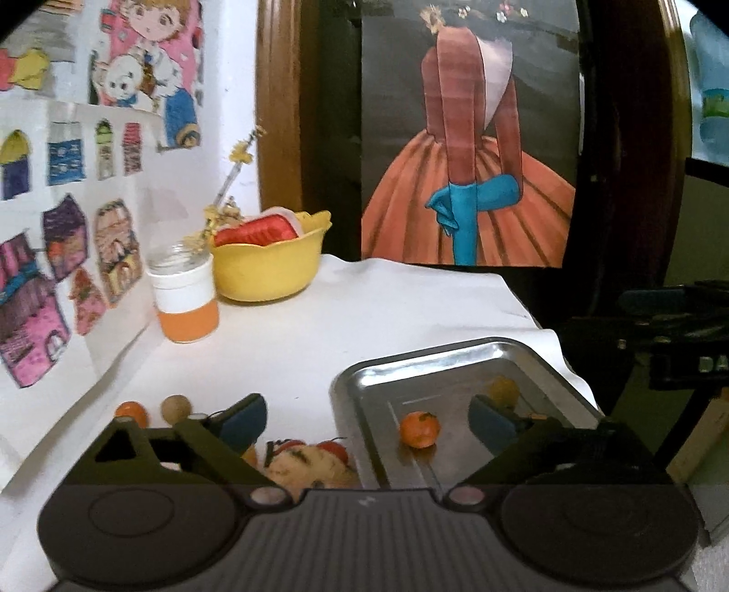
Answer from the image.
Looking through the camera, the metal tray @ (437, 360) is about 325 millimetres away.
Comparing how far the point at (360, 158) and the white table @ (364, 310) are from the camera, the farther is the point at (360, 158).
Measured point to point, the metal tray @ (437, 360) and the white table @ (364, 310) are 152 millimetres apart.
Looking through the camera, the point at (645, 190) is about 597 millimetres away.
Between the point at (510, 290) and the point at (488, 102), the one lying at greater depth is the point at (488, 102).
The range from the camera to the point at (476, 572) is 38 millimetres.
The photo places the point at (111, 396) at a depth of 264 millimetres.
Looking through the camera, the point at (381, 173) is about 749 millimetres away.
